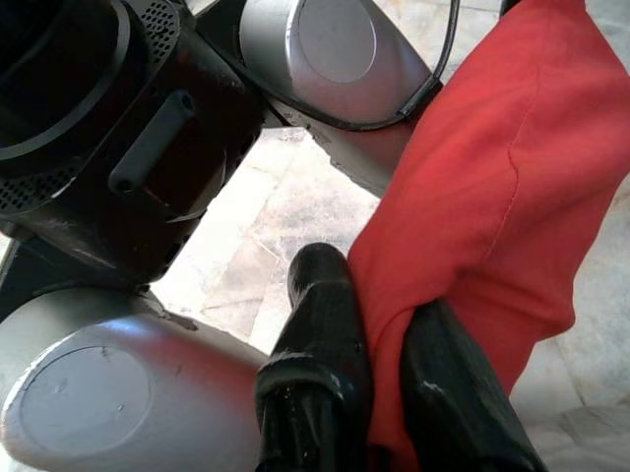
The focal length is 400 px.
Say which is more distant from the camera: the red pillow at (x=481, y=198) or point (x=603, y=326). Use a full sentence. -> Of the red pillow at (x=481, y=198) and point (x=603, y=326), the camera is farther from point (x=603, y=326).
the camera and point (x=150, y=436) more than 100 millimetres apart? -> Yes.
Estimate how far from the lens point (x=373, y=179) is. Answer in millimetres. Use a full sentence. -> Measured from the camera, point (x=373, y=179) is 301 millimetres away.
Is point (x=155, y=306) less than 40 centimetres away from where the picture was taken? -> Yes.
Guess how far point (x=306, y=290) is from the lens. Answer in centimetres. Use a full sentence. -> Point (x=306, y=290) has a depth from the camera of 7.0 centimetres.
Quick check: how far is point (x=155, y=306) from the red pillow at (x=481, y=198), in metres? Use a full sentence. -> Measured point to point, point (x=155, y=306) and the red pillow at (x=481, y=198) are 0.201 metres apart.
